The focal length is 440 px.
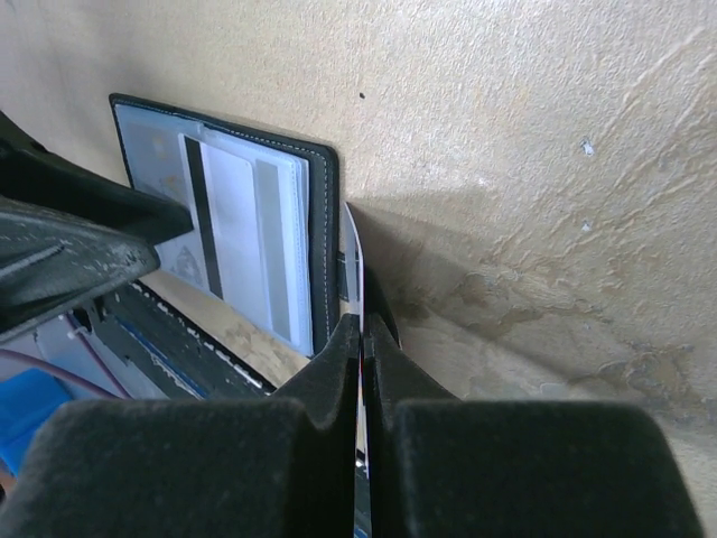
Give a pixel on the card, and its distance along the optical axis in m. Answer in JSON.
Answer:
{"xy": [360, 280], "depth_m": 0.158}

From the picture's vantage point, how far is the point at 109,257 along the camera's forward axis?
0.17 meters

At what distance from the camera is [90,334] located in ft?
1.60

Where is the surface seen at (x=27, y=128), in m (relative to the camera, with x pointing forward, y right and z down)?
(0.359, -0.280, -0.121)

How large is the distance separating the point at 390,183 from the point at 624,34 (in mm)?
74

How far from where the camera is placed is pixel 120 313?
0.39 meters

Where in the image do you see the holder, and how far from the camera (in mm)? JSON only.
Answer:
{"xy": [258, 214], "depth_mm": 187}

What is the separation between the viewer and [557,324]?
127 millimetres

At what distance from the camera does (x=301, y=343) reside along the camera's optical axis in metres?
0.21

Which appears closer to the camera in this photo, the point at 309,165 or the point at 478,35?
the point at 478,35

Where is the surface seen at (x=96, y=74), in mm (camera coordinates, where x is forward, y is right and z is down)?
(244, -151, -113)

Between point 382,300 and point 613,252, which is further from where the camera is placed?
point 382,300

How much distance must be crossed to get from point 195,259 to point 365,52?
6.11 inches

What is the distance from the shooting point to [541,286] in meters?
0.13

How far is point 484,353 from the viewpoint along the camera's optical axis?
14.9 centimetres

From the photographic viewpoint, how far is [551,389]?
5.43 inches

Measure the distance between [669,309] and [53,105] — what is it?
0.37 metres

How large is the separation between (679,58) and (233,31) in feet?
0.47

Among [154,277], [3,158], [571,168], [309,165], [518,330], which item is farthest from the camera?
[154,277]
